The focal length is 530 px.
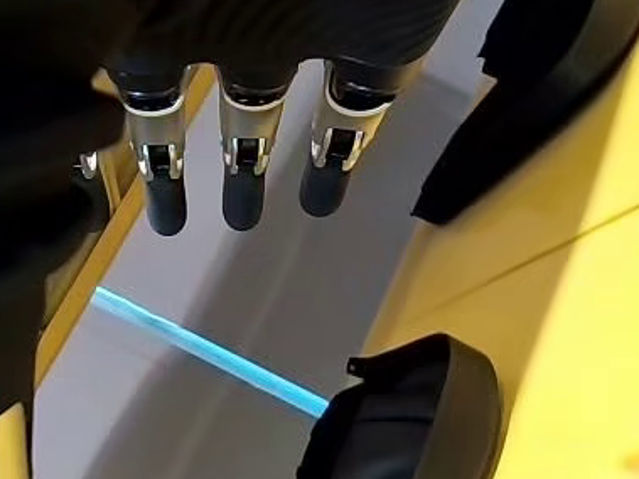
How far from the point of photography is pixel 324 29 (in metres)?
0.09

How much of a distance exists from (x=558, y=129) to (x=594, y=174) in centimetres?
12.3

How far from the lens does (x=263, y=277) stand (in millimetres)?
840

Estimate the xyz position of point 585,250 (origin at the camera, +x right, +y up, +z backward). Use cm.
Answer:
(14.0, -0.8, -32.1)

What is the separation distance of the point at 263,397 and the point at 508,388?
51.6 cm

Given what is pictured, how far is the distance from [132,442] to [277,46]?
72.4 cm

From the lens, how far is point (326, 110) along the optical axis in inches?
6.16

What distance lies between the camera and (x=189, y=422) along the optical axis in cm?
72.3

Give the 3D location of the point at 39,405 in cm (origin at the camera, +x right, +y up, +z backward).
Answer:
(-39.6, -23.4, -68.3)

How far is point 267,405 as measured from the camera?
760 millimetres

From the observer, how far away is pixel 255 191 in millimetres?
198

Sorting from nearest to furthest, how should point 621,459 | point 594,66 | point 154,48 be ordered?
point 154,48
point 621,459
point 594,66

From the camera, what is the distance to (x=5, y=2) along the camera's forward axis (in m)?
0.04

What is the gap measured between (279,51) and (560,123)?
44.0 centimetres

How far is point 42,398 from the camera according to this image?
2.255ft

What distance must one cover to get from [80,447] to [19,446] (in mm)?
725

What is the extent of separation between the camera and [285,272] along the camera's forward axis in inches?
33.45

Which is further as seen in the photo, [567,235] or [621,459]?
[567,235]

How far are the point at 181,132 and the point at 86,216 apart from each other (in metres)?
0.11

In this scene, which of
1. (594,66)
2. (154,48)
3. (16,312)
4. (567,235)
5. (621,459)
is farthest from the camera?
(594,66)

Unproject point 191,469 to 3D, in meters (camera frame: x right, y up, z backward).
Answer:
(-0.176, -0.322, -0.697)

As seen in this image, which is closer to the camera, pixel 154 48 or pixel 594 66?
pixel 154 48

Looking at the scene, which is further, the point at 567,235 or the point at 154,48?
the point at 567,235
